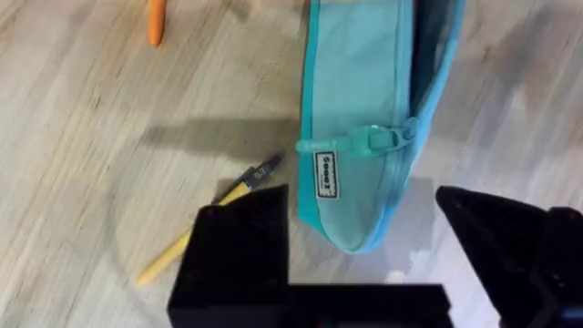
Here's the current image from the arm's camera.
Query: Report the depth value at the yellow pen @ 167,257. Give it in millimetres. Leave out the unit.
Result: 256
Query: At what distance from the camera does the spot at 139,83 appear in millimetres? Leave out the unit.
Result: 261
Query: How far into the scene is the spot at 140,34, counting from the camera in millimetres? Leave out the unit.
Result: 261
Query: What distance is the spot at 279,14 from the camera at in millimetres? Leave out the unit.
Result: 270
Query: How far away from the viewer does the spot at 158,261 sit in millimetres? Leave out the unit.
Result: 256
